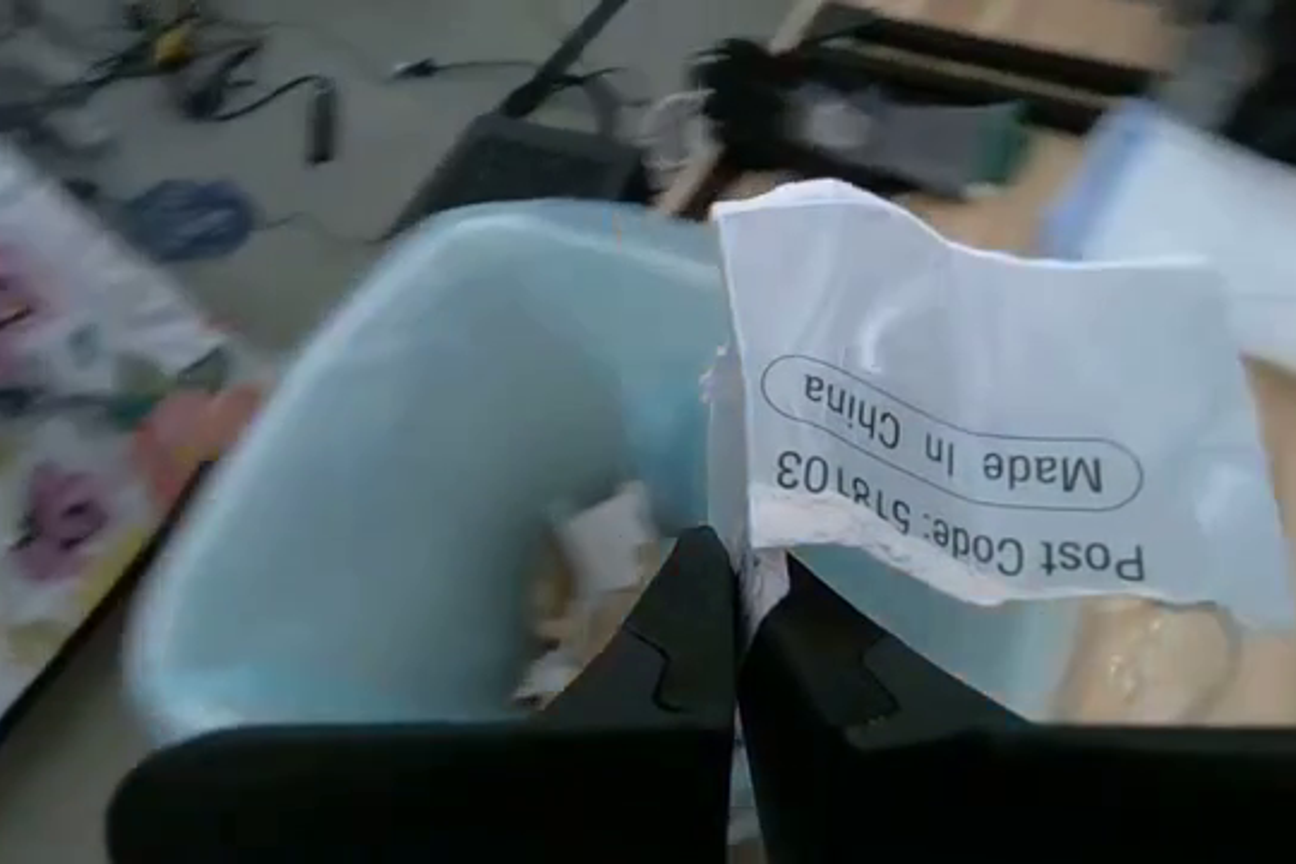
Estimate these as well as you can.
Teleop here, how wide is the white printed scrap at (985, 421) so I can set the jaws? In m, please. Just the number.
0.062

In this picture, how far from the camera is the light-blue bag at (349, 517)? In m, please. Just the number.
0.272

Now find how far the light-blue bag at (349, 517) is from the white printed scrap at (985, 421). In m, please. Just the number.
0.236

